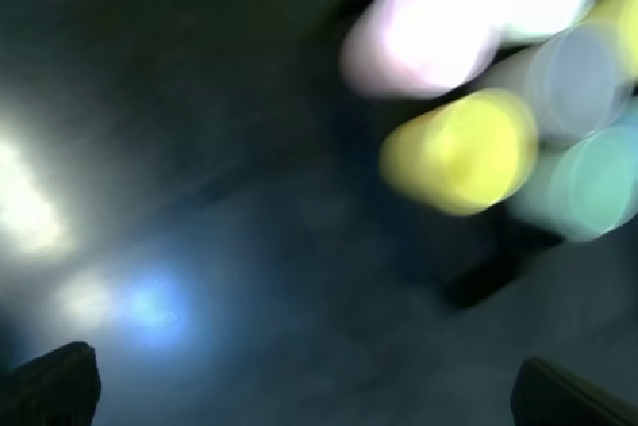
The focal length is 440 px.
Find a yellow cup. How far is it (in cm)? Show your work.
Pixel: (457, 150)
Endpoints: (441, 107), (484, 208)
Size in pixels = sqrt((484 - 441)^2 + (208 - 107)^2) = 110 px
Actual size: about 7.3 cm
Distance from the camera = focal length * actual size / size in pixels = 440 * 7.3 / 110 = 29.2 cm
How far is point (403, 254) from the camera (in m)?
0.381
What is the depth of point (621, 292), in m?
0.452
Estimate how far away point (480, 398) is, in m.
0.428
